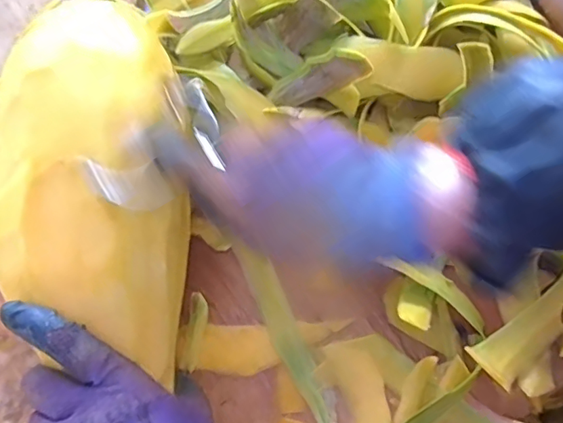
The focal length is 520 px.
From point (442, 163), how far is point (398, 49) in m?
0.167

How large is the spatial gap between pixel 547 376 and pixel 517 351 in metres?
0.029

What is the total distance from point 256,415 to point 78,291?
168mm

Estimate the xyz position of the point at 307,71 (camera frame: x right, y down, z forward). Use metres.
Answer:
(0.022, -0.108, 0.409)

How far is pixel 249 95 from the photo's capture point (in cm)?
42.5

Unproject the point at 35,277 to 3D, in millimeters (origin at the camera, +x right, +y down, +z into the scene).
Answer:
(-143, 40, 325)

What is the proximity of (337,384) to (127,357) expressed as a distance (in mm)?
156

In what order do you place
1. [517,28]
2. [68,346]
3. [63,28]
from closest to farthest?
[68,346] < [63,28] < [517,28]

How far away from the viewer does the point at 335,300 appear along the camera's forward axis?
41.0 centimetres

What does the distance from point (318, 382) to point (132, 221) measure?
0.183 m

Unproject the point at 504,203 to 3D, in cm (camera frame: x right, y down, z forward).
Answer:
(10.0, -0.3, 22.4)

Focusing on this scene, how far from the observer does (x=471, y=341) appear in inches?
15.42

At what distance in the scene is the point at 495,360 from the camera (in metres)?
0.375

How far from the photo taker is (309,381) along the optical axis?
0.395 m

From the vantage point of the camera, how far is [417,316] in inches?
14.59

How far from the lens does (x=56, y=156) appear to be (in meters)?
0.330

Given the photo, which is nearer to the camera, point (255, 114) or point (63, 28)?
point (63, 28)

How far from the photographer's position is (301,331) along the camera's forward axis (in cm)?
40.8

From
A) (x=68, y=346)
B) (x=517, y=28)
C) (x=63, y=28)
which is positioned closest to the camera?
(x=68, y=346)

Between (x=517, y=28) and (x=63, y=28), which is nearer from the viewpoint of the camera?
(x=63, y=28)

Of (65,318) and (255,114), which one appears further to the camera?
(255,114)

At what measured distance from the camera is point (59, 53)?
0.343 m

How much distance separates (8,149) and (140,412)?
0.579 ft
